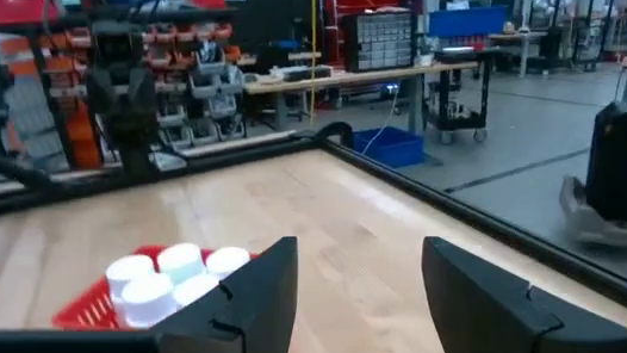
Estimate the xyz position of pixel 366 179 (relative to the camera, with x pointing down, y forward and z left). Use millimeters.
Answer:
(5, 646, -90)

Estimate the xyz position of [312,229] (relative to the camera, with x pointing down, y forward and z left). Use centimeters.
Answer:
(7.0, 50.3, 0.0)

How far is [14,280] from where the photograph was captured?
1.437ft

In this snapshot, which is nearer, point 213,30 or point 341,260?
point 341,260

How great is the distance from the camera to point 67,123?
2.28 meters

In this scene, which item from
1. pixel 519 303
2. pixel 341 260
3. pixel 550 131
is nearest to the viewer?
pixel 519 303

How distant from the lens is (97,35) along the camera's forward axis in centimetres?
52.9

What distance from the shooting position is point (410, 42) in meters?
2.74

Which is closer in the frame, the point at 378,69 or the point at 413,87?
the point at 378,69

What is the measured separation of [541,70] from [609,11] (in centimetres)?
116.1

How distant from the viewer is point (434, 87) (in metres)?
3.53

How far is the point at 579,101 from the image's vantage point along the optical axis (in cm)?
447.3

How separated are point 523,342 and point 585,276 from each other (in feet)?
1.27

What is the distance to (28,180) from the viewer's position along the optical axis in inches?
24.70

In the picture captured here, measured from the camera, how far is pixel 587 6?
4.78 m

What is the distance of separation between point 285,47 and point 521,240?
10.141 ft

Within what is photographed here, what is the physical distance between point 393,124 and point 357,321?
3435mm

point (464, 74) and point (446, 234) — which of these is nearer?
point (446, 234)

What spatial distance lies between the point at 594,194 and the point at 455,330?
2141 mm

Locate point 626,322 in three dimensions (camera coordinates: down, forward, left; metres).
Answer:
(0.122, 0.310, -0.262)

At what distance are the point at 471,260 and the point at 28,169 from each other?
2.421 feet

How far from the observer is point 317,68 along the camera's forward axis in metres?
2.52

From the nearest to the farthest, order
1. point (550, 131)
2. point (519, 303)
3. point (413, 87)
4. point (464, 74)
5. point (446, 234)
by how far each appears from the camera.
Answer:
point (519, 303) → point (446, 234) → point (413, 87) → point (550, 131) → point (464, 74)
